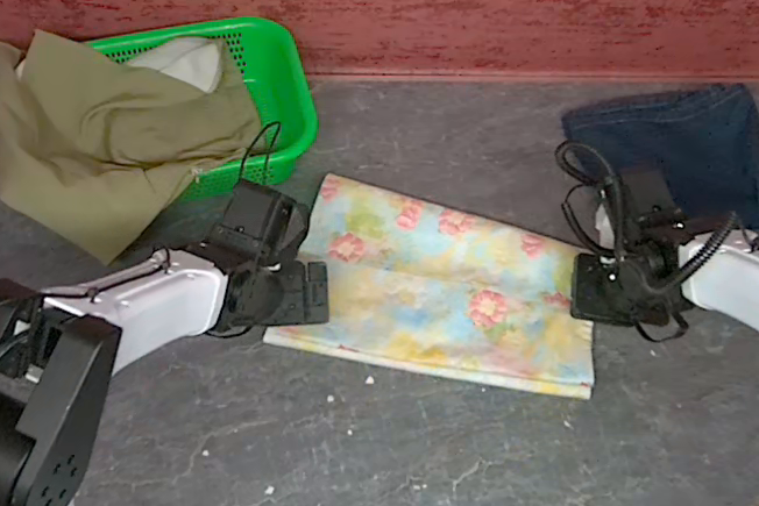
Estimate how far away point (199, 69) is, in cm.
116.6
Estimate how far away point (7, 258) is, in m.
1.06
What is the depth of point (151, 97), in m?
1.16
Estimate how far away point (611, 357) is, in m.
0.96
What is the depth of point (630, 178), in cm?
80.5
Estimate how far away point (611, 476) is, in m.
0.88
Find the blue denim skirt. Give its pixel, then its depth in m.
(718, 155), 1.110 m
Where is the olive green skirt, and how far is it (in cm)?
(93, 145), 114.1 cm
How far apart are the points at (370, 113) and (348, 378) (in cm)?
41.2
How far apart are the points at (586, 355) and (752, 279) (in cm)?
35.1
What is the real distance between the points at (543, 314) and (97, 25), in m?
0.73
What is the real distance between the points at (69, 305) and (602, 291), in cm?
56.1
